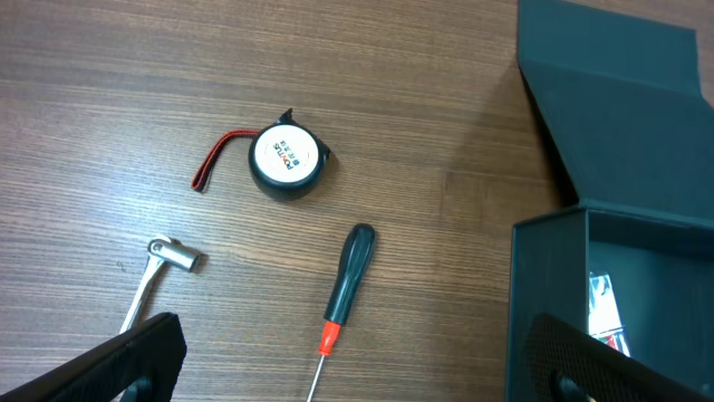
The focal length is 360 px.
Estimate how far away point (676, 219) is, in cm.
24.1
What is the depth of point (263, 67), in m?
0.31
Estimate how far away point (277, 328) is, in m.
0.27
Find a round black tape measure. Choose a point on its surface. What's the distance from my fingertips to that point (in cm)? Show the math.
Where the fingertips would meet: at (354, 330), depth ~ 9.5 cm
Round black tape measure: at (288, 154), depth ~ 25.6 cm
Ahead = object depth - fingertip depth = 25.6 - 9.5 = 16.1 cm
Right of the fingertips ~ -4.8 cm
Down from the fingertips ~ -6.7 cm
Straight-line distance = sqrt(ahead**2 + right**2 + down**2) = sqrt(16.1**2 + (-4.8)**2 + (-6.7)**2) = 18.1 cm
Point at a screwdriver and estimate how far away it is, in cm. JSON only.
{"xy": [358, 249], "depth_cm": 26.8}
